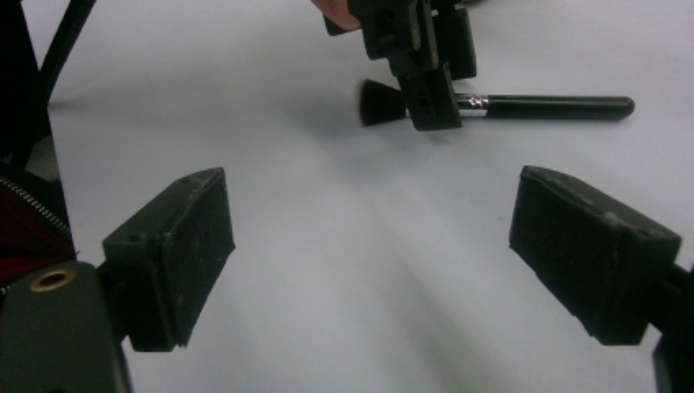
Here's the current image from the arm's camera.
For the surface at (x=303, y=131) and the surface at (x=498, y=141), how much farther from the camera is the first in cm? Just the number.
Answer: 2.9
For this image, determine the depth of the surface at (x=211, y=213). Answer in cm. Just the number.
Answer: 8.7
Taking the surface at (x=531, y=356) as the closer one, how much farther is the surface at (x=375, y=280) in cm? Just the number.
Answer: 2.8
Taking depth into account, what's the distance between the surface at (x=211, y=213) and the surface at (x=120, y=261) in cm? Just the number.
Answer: 2.5
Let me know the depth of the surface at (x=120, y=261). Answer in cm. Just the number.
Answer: 6.5
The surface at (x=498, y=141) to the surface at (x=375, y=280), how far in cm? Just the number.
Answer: 10.2
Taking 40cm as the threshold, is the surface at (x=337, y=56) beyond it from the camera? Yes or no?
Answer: no
